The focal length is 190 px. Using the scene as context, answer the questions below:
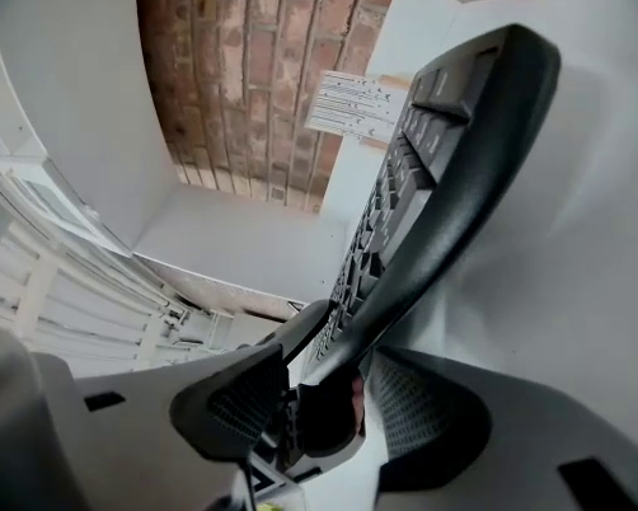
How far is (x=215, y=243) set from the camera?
0.41 metres

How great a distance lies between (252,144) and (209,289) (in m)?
1.80

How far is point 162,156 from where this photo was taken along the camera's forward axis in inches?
14.42

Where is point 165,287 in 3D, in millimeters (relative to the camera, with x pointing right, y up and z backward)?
(-2061, -441, -2187)

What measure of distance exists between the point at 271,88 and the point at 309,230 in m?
0.33

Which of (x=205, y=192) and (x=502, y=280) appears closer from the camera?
(x=502, y=280)

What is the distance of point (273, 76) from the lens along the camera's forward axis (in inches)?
10.95

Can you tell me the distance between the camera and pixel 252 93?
309 millimetres

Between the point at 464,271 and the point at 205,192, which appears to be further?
the point at 205,192

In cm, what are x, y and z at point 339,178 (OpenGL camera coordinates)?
(4.3, 15.8, -37.6)

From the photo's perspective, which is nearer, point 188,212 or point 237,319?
point 188,212

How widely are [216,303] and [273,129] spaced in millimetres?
2616

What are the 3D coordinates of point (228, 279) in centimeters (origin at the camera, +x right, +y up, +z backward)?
(-19.0, -4.9, -37.9)

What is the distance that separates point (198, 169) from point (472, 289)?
2.227 ft

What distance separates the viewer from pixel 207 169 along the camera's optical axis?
0.50 m

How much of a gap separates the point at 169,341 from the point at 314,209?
3592 mm

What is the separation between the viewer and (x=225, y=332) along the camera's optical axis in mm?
2744

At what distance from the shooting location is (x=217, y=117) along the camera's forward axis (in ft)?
1.18

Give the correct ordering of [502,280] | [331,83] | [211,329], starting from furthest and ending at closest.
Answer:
1. [211,329]
2. [331,83]
3. [502,280]

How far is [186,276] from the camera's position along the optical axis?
159.5cm

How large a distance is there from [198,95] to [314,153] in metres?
0.30

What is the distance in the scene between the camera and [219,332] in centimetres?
273.3

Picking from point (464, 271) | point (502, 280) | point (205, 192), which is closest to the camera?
point (502, 280)
